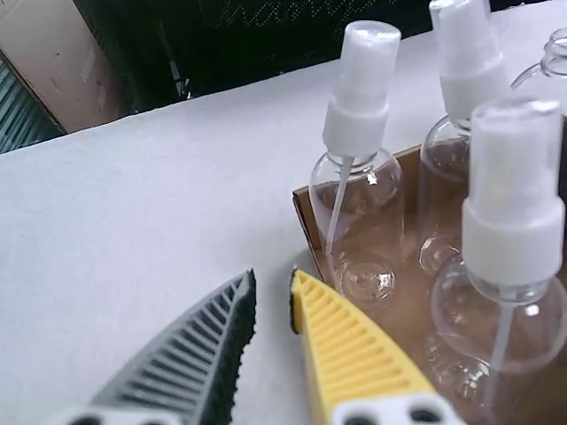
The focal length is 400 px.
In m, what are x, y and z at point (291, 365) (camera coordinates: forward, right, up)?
(0.211, 0.003, -0.080)

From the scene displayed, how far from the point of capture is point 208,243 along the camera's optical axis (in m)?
0.279

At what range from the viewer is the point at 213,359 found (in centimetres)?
9.0

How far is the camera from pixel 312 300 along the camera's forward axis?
116 mm

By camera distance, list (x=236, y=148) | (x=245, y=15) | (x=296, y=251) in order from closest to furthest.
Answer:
(x=296, y=251)
(x=236, y=148)
(x=245, y=15)

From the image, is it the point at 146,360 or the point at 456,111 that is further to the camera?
the point at 456,111

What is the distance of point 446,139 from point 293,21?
366 mm

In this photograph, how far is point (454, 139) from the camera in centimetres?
16.6

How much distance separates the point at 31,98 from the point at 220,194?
2.395ft

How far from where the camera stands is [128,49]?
1.347 metres

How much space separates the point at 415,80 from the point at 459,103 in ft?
0.732

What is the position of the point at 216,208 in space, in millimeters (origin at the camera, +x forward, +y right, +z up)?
(301, -52, 4)

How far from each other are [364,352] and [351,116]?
8.3 cm

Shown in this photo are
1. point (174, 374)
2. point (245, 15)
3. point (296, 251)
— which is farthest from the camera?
point (245, 15)

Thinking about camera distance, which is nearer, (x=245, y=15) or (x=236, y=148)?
(x=236, y=148)

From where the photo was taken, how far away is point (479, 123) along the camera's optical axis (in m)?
0.091

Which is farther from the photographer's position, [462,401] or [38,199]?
[38,199]

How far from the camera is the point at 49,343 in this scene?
0.826 feet

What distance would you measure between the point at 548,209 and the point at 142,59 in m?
1.571

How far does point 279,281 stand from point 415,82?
22.3cm

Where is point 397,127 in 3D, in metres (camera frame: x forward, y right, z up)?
(0.319, 0.089, 0.069)

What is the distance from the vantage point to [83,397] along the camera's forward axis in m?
0.223

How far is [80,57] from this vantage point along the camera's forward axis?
100.9cm
